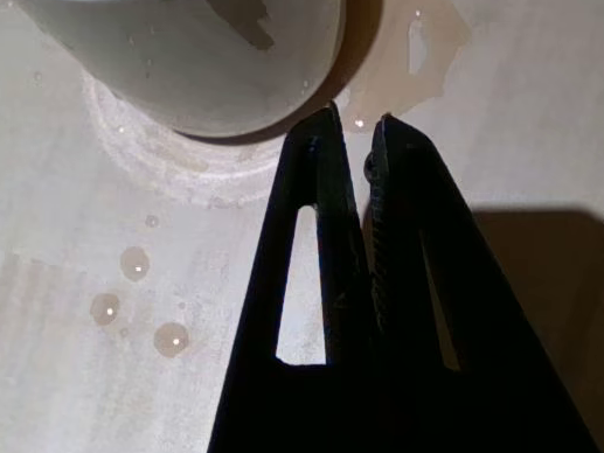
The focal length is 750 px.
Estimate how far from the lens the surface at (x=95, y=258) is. 22.3 cm
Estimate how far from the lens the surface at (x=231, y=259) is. 21.8 cm
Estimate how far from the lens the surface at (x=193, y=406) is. 21.2 cm
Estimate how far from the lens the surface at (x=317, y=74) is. 19.9 cm
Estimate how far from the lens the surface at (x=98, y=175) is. 22.8 cm
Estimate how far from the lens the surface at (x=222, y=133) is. 20.8 cm
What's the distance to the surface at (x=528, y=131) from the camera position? 21.4 cm
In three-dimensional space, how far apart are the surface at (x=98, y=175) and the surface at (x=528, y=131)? 12.8 cm
